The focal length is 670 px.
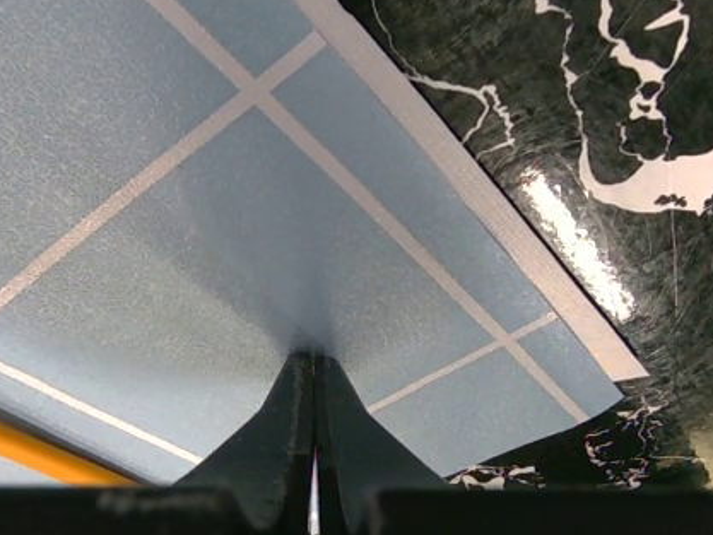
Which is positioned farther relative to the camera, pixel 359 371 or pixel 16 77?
pixel 359 371

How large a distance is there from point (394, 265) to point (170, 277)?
4.3 centimetres

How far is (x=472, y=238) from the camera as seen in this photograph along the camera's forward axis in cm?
12.9

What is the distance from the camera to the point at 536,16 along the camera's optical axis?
3.95 inches

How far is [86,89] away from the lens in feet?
0.317

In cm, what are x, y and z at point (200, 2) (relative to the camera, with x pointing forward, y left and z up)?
(9.1, 2.1, 3.6)

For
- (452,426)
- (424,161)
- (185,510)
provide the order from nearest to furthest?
(185,510) < (424,161) < (452,426)

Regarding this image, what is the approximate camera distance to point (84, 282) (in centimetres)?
12.2

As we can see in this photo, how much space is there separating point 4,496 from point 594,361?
0.149 meters

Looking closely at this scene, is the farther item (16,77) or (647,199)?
(647,199)

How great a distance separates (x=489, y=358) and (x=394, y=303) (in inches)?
1.28

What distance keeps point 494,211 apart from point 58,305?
84 millimetres

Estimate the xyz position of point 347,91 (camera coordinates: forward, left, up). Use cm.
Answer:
(10.4, 0.1, 2.7)

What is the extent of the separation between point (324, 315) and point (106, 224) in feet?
0.154

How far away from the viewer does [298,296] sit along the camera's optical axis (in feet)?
0.437

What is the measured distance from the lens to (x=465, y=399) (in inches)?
6.58

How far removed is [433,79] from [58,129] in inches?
2.28

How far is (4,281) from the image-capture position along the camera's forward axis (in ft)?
0.390

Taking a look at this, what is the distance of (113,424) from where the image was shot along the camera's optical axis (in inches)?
6.06

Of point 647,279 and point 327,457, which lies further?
point 647,279

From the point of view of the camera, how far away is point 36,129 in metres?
0.100

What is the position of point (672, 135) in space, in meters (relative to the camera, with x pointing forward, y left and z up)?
(0.120, -0.055, 0.023)

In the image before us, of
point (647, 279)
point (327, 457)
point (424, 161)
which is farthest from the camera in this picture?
point (647, 279)
